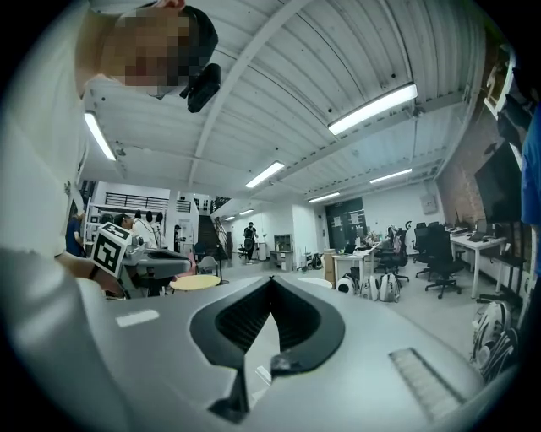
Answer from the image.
more distant of the point at (361, 173) / the point at (314, 133) = The point at (361, 173).
depth at the point at (203, 187) = 359 cm.
the point at (342, 130)/the point at (362, 178) farther from lens = The point at (362, 178).
farthest of the point at (221, 186) and the point at (361, 177) = The point at (221, 186).
d(the point at (362, 178), the point at (221, 186)) = 434 cm.
